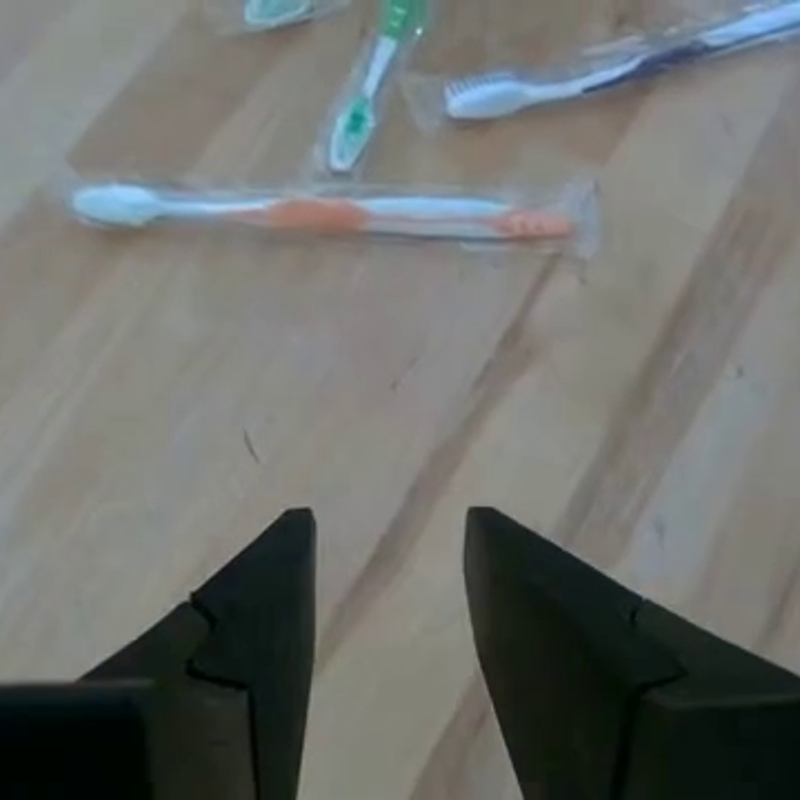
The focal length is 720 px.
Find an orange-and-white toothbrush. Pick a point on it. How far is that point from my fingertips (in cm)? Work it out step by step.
Where the fingertips would meet: pixel (386, 533), depth ≈ 11.0 cm
Orange-and-white toothbrush: pixel (107, 203), depth ≈ 27.1 cm
Ahead = object depth - fingertip depth = 27.1 - 11.0 = 16.1 cm
Right of the fingertips ≈ -9.0 cm
Down from the fingertips ≈ -9.6 cm
Straight-line distance = sqrt(ahead^2 + right^2 + down^2) = sqrt(16.1^2 + (-9.0)^2 + (-9.6)^2) = 20.8 cm
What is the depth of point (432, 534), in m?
0.239
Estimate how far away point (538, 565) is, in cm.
8.4
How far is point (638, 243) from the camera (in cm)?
26.9
